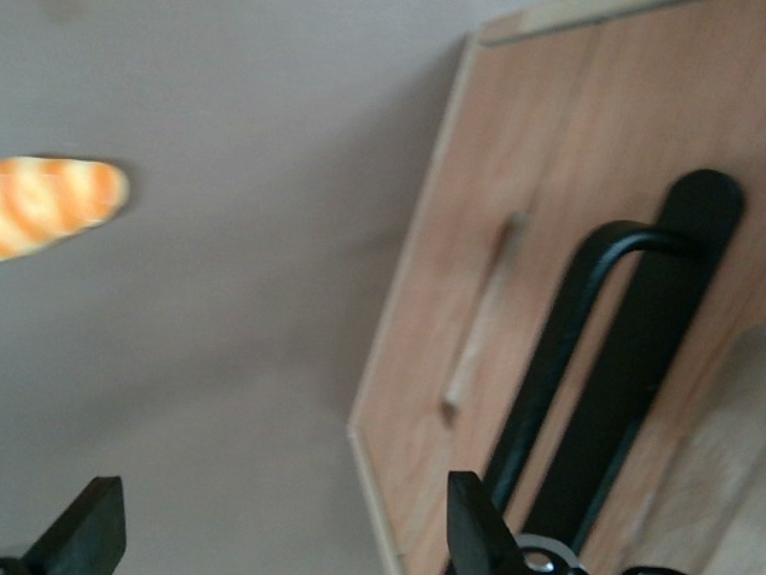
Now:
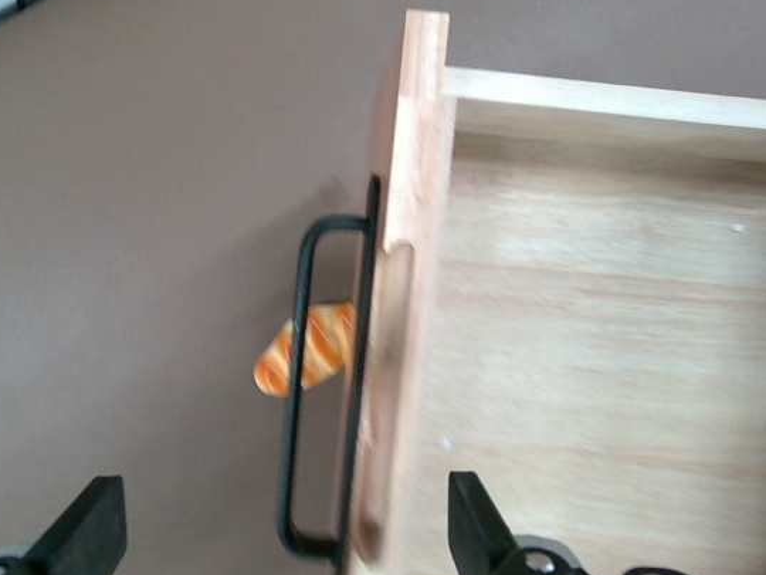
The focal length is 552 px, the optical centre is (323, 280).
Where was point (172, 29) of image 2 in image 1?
out of view
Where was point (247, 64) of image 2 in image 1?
out of view
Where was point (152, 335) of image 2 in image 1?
out of view
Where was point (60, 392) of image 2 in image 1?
out of view
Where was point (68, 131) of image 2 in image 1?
out of view
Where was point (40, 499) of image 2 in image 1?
out of view
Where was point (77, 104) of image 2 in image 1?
out of view
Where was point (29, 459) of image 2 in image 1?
out of view
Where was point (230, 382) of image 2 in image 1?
out of view
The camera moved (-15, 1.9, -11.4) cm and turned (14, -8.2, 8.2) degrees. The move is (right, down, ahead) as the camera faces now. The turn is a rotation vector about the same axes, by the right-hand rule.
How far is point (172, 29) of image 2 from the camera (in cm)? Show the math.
Same point in image 1: out of view, so can't triangulate
Depth ~ 50.6 cm
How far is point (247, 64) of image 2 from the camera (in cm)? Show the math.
Same point in image 1: out of view, so can't triangulate
Depth ~ 50.8 cm
